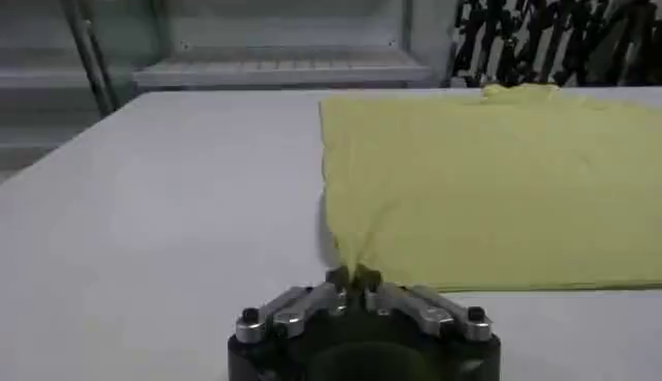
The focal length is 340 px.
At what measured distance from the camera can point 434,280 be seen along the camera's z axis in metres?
0.229

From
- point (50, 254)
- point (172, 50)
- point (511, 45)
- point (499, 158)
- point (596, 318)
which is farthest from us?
point (172, 50)

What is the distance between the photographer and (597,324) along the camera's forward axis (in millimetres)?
201

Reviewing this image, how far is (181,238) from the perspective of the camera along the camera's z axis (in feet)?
0.880

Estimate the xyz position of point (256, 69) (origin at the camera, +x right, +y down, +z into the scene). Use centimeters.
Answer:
(-23.3, -38.3, 104.5)

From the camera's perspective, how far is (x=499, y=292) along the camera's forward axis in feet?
0.727

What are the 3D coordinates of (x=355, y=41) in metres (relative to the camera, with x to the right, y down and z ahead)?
(0.091, -0.600, 1.336)

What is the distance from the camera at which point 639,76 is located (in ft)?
4.021

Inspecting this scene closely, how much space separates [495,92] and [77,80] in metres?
1.058

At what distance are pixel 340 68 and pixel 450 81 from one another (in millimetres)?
323

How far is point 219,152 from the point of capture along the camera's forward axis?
1.318 feet

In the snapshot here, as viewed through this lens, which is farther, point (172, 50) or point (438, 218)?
point (172, 50)

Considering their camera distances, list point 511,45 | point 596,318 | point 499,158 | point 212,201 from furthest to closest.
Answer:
point 511,45 → point 499,158 → point 212,201 → point 596,318

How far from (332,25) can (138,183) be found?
117.0cm

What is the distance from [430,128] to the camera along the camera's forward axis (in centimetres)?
45.9

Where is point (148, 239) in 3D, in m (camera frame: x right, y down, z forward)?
(-0.144, 0.035, 0.267)

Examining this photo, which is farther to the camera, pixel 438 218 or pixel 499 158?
pixel 499 158

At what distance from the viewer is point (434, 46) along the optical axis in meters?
1.032

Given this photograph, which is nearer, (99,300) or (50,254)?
(99,300)

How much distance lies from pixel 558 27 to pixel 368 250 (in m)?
1.352

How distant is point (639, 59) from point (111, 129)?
5.416 ft

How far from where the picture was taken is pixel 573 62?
4.311 ft

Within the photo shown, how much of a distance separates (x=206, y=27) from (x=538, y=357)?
142.2 centimetres
